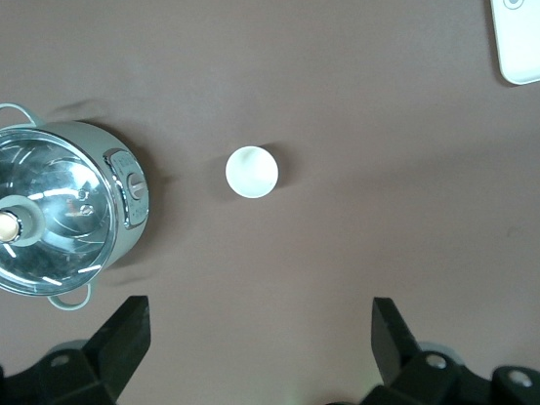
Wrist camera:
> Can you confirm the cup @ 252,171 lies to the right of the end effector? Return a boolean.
false
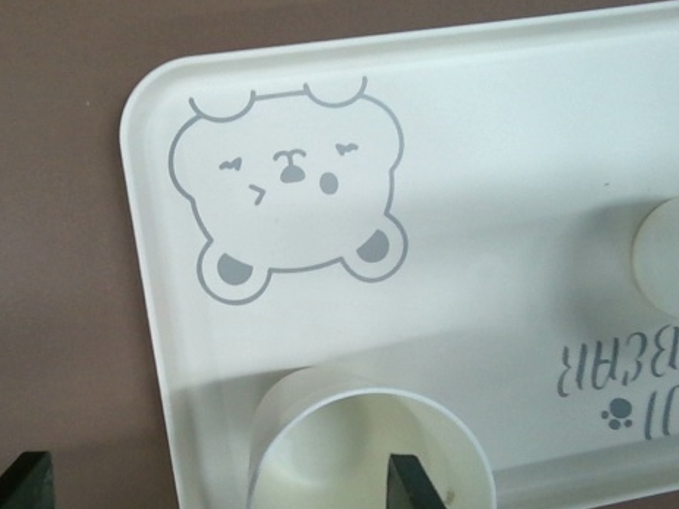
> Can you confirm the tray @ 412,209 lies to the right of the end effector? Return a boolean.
true
